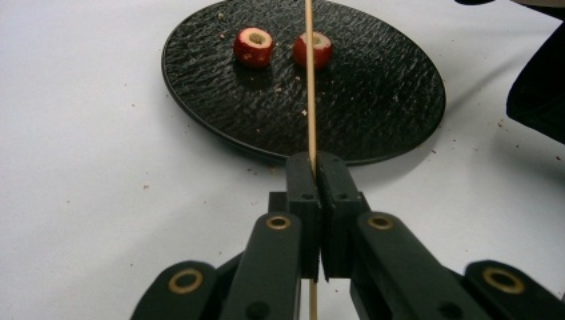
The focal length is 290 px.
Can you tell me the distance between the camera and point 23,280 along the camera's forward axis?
12.4cm

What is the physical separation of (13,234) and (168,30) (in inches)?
7.81

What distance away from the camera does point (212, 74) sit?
0.20m

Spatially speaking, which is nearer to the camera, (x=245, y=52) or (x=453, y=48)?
(x=245, y=52)

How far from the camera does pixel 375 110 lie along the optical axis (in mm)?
205

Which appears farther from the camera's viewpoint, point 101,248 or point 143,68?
point 143,68

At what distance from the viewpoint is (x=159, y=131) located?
185 mm

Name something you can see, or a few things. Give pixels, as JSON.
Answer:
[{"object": "thin wooden skewer", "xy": [309, 80]}]

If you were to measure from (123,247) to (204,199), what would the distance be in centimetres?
4.4

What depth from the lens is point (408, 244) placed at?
0.204 ft

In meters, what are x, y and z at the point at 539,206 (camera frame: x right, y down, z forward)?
(0.162, 0.029, 0.181)

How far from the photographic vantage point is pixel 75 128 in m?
0.18

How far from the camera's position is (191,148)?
17.9 cm

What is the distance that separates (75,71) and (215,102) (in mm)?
117

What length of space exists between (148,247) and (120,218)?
0.076 feet

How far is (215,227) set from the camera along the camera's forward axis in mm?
149

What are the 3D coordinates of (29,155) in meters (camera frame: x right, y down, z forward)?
(-0.144, -0.003, 0.163)

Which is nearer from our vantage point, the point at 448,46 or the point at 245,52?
the point at 245,52
